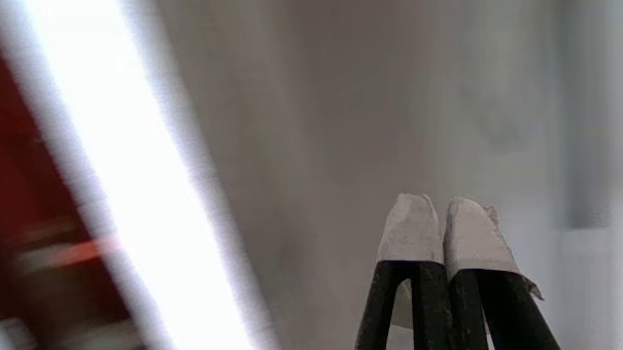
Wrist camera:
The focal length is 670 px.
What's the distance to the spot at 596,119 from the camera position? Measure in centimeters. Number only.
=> 65.3
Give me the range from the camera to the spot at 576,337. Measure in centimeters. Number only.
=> 77.1
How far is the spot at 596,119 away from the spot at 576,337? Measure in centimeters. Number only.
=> 28.1
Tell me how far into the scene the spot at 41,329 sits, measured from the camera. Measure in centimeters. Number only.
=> 71.5
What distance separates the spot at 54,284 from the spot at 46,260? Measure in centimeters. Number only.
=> 2.8
